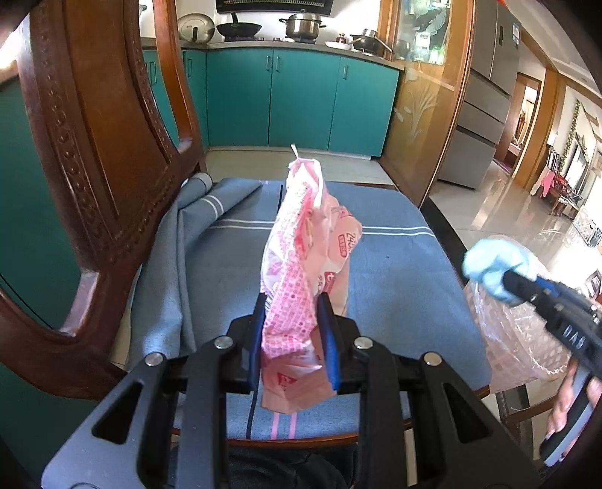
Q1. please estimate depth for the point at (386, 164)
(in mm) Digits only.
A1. 1535

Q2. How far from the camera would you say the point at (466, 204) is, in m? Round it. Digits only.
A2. 1.40

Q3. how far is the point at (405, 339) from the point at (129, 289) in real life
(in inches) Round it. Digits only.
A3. 11

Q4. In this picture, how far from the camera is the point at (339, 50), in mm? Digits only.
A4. 1044

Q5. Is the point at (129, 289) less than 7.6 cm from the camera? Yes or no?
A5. no

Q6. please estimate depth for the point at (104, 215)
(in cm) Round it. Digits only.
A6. 14

